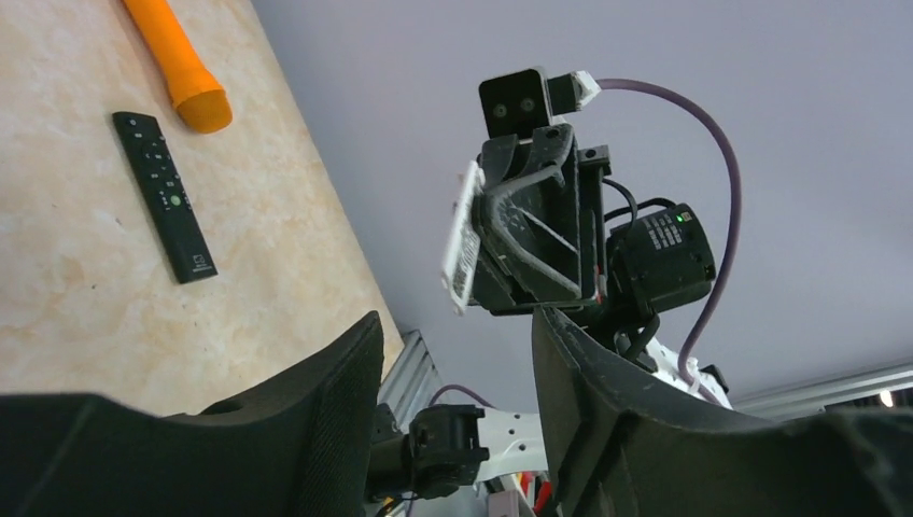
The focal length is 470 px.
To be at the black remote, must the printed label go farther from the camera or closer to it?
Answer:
Farther.
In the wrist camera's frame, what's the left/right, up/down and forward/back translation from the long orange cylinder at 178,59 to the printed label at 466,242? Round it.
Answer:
Right 0.27 m, down 0.18 m, back 0.27 m.
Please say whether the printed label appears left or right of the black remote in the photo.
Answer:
Right.
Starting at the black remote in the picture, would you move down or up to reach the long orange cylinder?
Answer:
Up.
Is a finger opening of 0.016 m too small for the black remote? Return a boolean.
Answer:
True
